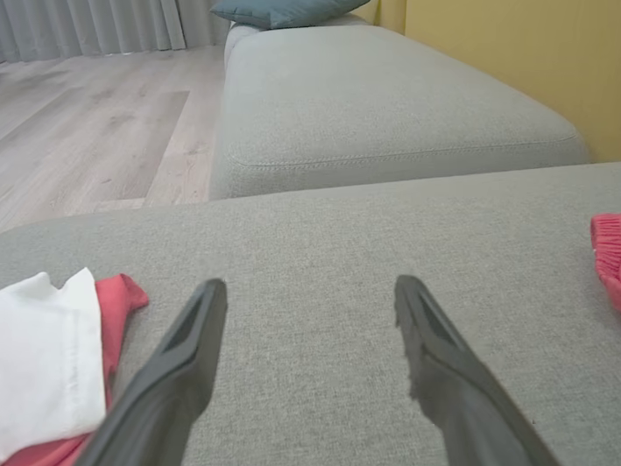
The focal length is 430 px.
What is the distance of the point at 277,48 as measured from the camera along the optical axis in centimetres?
113.1

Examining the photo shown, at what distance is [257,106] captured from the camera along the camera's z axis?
2.383ft

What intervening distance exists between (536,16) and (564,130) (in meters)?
0.294

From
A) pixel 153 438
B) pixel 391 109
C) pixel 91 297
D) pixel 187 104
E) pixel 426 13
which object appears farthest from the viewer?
pixel 187 104

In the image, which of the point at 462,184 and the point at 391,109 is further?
the point at 391,109

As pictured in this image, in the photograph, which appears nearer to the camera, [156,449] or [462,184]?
[156,449]

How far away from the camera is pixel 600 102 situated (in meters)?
0.656

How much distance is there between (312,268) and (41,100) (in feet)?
8.324

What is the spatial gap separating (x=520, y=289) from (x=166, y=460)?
248 millimetres

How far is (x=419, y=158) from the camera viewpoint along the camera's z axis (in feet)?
1.938

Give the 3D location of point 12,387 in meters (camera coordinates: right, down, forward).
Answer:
(-0.142, 0.074, 0.197)

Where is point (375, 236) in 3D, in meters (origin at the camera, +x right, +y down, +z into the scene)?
(0.049, 0.003, 0.327)

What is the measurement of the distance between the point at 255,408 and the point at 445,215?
22.3 cm

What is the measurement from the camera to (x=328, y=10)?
1.580 m

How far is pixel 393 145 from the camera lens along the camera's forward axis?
59.5 centimetres

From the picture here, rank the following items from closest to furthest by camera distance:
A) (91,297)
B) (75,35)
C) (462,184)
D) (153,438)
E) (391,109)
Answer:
(153,438), (91,297), (462,184), (391,109), (75,35)

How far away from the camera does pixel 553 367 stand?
0.700 feet

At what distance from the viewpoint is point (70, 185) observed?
4.415 feet

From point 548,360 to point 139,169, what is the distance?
1.417m

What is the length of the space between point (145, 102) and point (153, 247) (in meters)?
2.017

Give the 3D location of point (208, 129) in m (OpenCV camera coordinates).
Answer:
(-0.411, -0.419, 1.748)

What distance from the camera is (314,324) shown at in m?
0.249

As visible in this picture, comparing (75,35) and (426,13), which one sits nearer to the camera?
(426,13)
